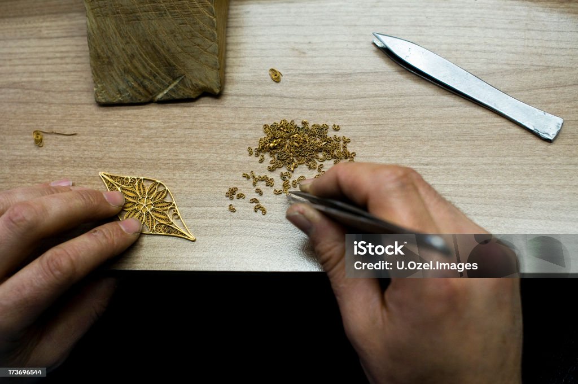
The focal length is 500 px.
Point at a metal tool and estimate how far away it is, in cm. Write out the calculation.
Pixel: (467, 85)
Opposite edges: (373, 34), (559, 132)
Span in the image = √((559 − 373)² + (132 − 34)²) = 210 px
Real span ≈ 12.6 cm
Depth = focal length × real span ÷ span in the image = 500 × 12.6 ÷ 210 = 30.0 cm
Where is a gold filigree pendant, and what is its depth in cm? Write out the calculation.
Pixel: (149, 205)
Opposite edges: (101, 171), (194, 240)
Span in the image = √((194 − 101)² + (240 − 171)²) = 116 px
Real span ≈ 6.6 cm
Depth = focal length × real span ÷ span in the image = 500 × 6.6 ÷ 116 = 28.4 cm
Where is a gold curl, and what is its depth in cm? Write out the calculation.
Pixel: (41, 137)
Opposite edges: (33, 138), (75, 133)
Span in the image = √((75 − 33)² + (138 − 133)²) = 42 px
Real span ≈ 2.6 cm
Depth = focal length × real span ÷ span in the image = 500 × 2.6 ÷ 42 = 31.0 cm
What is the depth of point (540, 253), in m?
0.266
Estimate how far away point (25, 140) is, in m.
0.310
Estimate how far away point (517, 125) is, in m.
0.295
